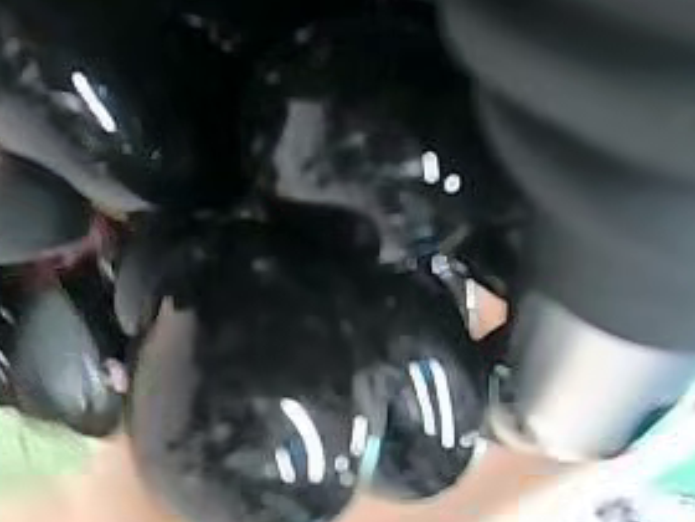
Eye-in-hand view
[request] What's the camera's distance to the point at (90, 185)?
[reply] Roughly 8.3cm.
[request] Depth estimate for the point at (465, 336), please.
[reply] Roughly 9.0cm.
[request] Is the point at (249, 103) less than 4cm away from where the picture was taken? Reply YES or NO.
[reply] NO.
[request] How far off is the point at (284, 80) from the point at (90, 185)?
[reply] Roughly 2.3cm.
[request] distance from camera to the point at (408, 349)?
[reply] Roughly 8.3cm.
